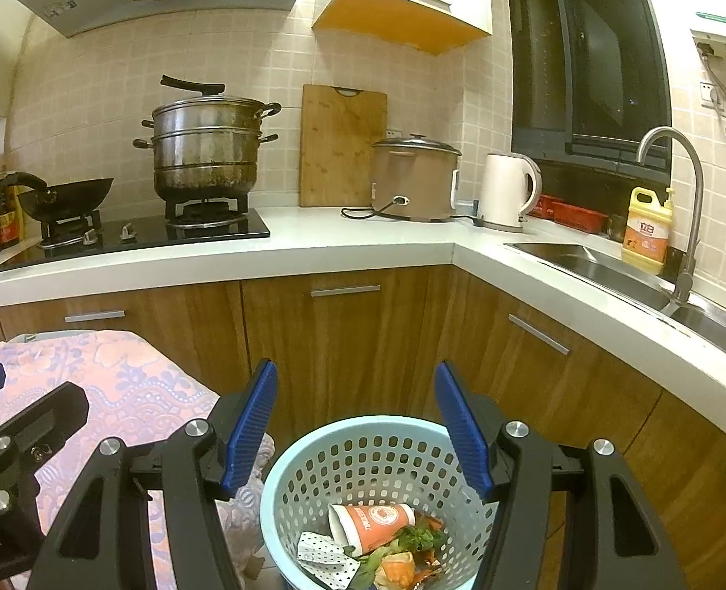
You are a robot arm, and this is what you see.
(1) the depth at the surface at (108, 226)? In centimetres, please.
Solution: It's roughly 65.8 centimetres from the lens.
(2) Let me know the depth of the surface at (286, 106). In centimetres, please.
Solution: Looks like 91.6 centimetres.
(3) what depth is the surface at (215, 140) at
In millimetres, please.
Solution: It's roughly 585 millimetres from the lens.
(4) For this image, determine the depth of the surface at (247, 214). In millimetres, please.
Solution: It's about 778 millimetres away.
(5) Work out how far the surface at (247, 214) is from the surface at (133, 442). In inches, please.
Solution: Estimated: 25.9 inches.
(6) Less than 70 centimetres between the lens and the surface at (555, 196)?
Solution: No.
